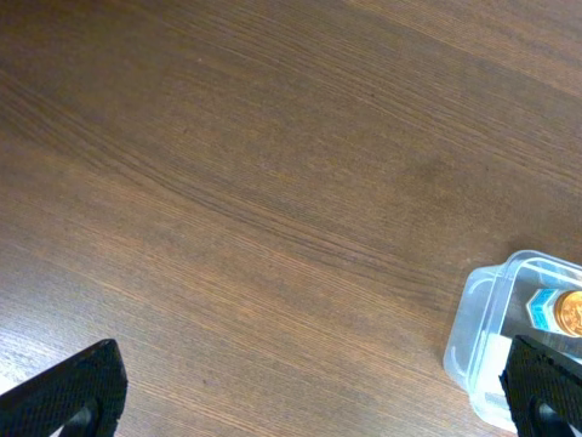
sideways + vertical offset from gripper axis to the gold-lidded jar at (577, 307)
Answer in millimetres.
The in-plane displacement from the gripper axis to the gold-lidded jar at (577, 307) amounts to 225mm to the right and 147mm down.
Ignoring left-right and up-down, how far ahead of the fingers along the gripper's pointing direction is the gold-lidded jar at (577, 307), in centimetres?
About 20.1cm along the axis.
